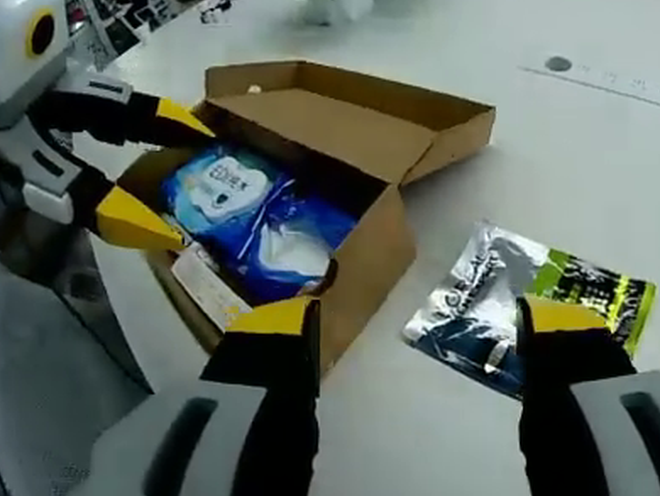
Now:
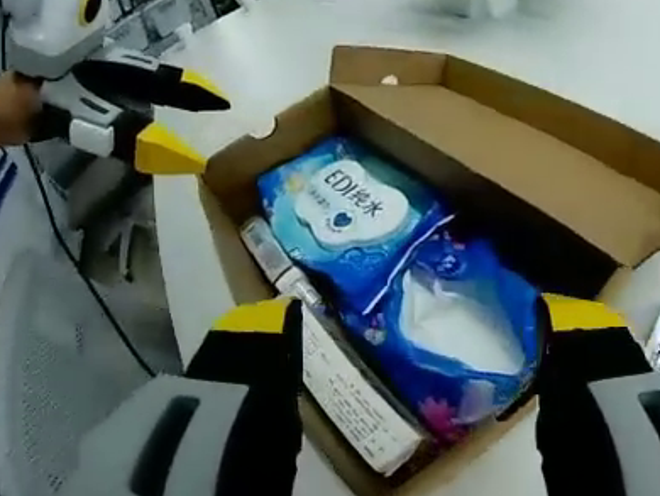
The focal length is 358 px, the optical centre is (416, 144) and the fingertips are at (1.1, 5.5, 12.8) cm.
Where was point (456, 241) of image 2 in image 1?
[299, 198]
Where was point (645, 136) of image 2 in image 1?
[448, 95]
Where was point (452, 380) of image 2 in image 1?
[291, 284]
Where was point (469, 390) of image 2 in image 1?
[303, 290]
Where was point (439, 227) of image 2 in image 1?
[284, 189]
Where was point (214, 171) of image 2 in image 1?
[125, 182]
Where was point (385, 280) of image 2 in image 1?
[250, 232]
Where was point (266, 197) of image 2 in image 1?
[169, 196]
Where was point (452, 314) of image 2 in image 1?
[293, 244]
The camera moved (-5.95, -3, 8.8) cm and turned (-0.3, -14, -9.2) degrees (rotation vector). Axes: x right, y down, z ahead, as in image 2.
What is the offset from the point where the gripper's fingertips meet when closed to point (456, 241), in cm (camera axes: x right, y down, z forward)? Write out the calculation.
Same point in image 1: (299, 198)
Lens distortion: too large to triangulate
Depth ≈ 22.1 cm
Right of the camera = (x − centre x) × depth ÷ focal length = (456 − 416) × 22.1 ÷ 358 = 2.5 cm
Down from the camera = (y − centre y) × depth ÷ focal length = (241 − 144) × 22.1 ÷ 358 = 6.0 cm
From the fingertips = (right, down, depth) − fingertips = (2.5, 6.0, 22.1) − (1.1, 5.5, 12.8) = (1.4, 0.5, 9.3) cm
Between the fingers? no
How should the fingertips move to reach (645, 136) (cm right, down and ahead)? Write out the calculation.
Same point in image 1: (448, 95)
Lens distortion: too large to triangulate
Depth ≈ 25.2 cm
Right of the camera ≈ 18.9 cm
Down from the camera ≈ -0.7 cm
From the fingertips = (right, down, depth) − fingertips = (18.9, -0.7, 25.2) − (1.1, 5.5, 12.8) = (17.8, -6.2, 12.4) cm
Between the fingers? no
